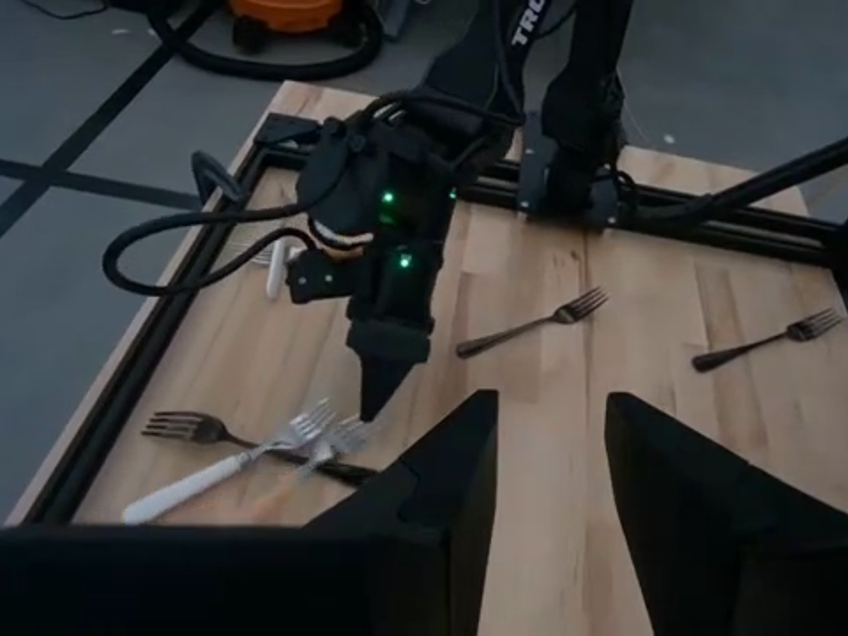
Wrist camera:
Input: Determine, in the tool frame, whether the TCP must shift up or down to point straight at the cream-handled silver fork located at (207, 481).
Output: down
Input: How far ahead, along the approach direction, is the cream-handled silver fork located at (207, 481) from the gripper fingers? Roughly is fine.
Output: around 0.28 m
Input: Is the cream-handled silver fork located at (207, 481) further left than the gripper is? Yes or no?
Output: yes
